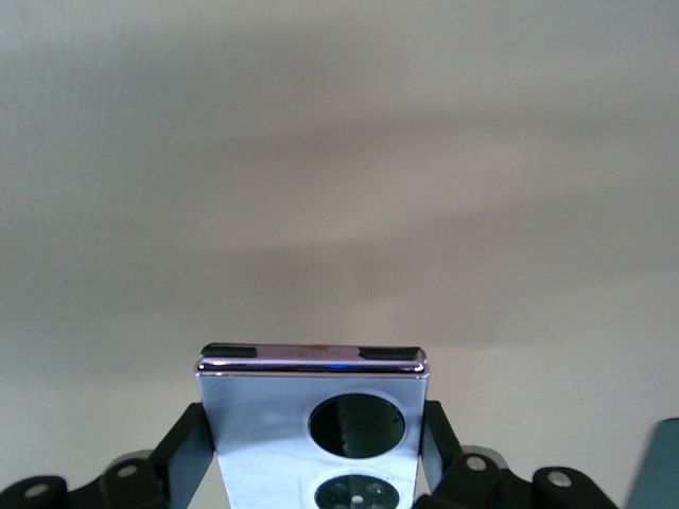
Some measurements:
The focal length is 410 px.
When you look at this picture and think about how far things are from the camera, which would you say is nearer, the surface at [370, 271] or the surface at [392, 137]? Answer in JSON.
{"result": "surface at [392, 137]"}
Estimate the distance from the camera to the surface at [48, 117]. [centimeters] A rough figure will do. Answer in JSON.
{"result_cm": 20}
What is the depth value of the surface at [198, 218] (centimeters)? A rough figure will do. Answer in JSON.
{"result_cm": 23}
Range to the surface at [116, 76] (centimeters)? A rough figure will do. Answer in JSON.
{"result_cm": 19}
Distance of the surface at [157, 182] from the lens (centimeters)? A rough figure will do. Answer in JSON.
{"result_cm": 22}
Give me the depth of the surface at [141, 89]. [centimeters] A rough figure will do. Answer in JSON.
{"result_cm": 19}
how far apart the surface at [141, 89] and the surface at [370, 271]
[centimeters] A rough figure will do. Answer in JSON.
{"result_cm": 15}
